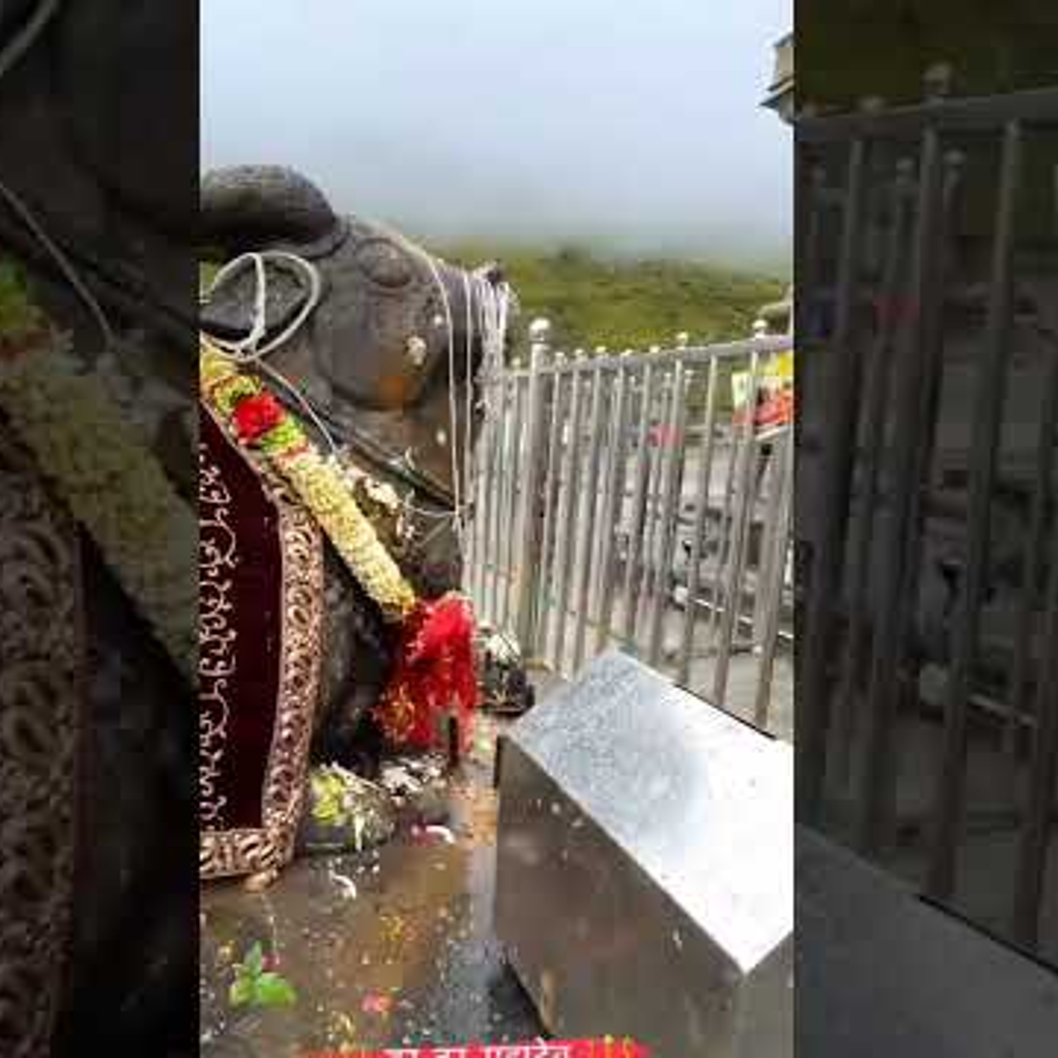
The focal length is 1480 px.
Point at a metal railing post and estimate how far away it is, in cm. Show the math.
Pixel: (533, 489)
Edges: (524, 650), (539, 321)
Span in the image = sqrt((539 - 524)**2 + (650 - 321)**2) = 329 px
Actual span ~ 109.6 cm
Depth = focal length * actual span / span in the image = 1480 * 109.6 / 329 = 493.0 cm
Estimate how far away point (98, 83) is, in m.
1.745
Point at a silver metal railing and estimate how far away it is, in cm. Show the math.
Pixel: (639, 515)
Edges: (530, 336), (780, 733)
Span in the image = sqrt((780 - 530)**2 + (733 - 336)**2) = 469 px
Actual span ~ 134.0 cm
Depth = focal length * actual span / span in the image = 1480 * 134.0 / 469 = 422.9 cm
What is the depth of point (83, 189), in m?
1.754
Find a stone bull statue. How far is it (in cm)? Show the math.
Pixel: (354, 386)
Edges: (307, 180), (371, 745)
Span in the image = sqrt((371 - 307)**2 + (745 - 180)**2) = 569 px
Actual span ~ 142.6 cm
Depth = focal length * actual span / span in the image = 1480 * 142.6 / 569 = 370.9 cm
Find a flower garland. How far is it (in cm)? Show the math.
Pixel: (365, 556)
Edges: (204, 339), (468, 739)
Span in the image = sqrt((468 - 204)**2 + (739 - 339)**2) = 479 px
Actual span ~ 113.5 cm
Depth = focal length * actual span / span in the image = 1480 * 113.5 / 479 = 350.7 cm
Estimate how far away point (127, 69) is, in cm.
174.5
